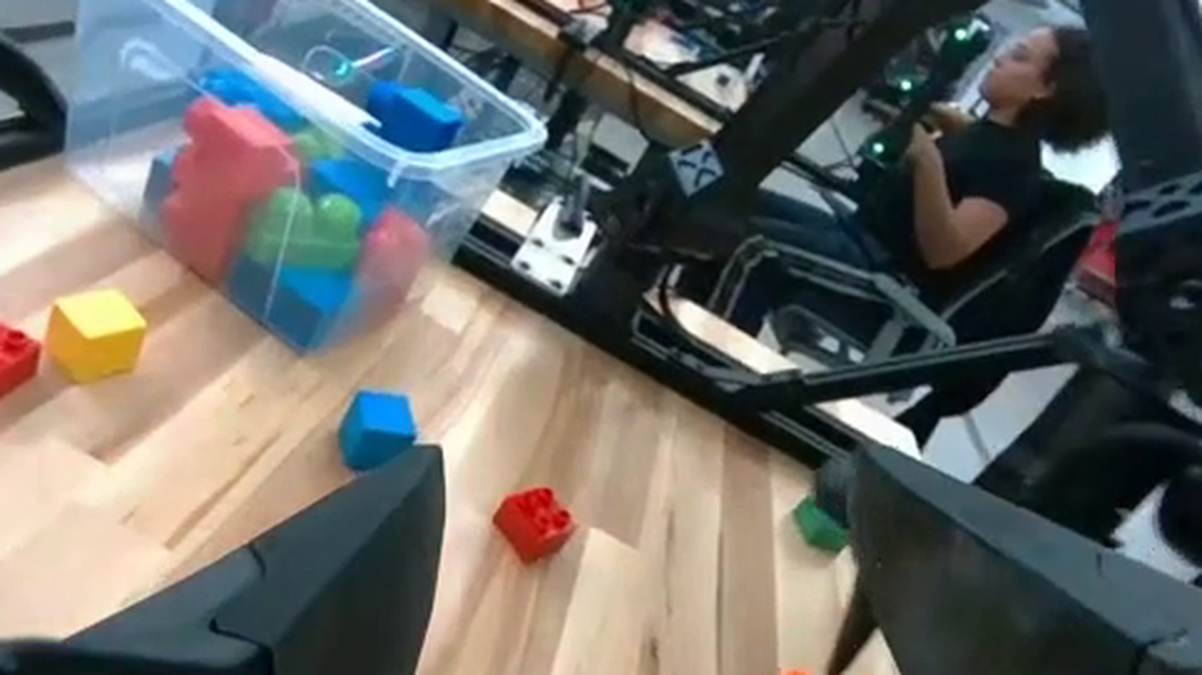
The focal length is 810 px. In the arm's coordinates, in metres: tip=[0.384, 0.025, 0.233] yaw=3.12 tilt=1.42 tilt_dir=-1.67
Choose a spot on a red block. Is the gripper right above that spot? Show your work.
Red block: pixel (536, 524)
Where the gripper would land: below the image
Error right in the image ≈ 0.072 m
Error up in the image ≈ 0.244 m
Image right, in the arm's axes = (cos(yaw), sin(yaw)) = (cos(3.12), sin(3.12)) = (-1.000, 0.022)
Image up, in the arm's axes = (-sin(yaw), cos(yaw)) = (-0.022, -1.000)
Move = error right × image right + error up × image up = 0.072 × (-1.000, 0.022) + 0.244 × (-0.022, -1.000) = (-0.077, -0.242) m
New position = tip + move = (0.384, 0.025) + (-0.077, -0.242) = (0.307, -0.217) m
Length of the move = √((-0.077)² + (-0.242)²) = 0.254 m
Lined up (within 0.02 m)? 0.254 ≥ 0.02, so no
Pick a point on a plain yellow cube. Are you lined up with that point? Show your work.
Plain yellow cube: pixel (93, 325)
Where the gripper would land: below the image
Error right in the image ≈ -0.166 m
Error up in the image ≈ 0.243 m
Image right, in the arm's axes = (cos(yaw), sin(yaw)) = (cos(3.12), sin(3.12)) = (-1.000, 0.022)
Image up, in the arm's axes = (-sin(yaw), cos(yaw)) = (-0.022, -1.000)
Move = error right × image right + error up × image up = -0.166 × (-1.000, 0.022) + 0.243 × (-0.022, -1.000) = (0.161, -0.247) m
New position = tip + move = (0.384, 0.025) + (0.161, -0.247) = (0.545, -0.222) m
Length of the move = √(0.161² + (-0.247)²) = 0.295 m
Lined up (within 0.02 m)? 0.295 ≥ 0.02, so no
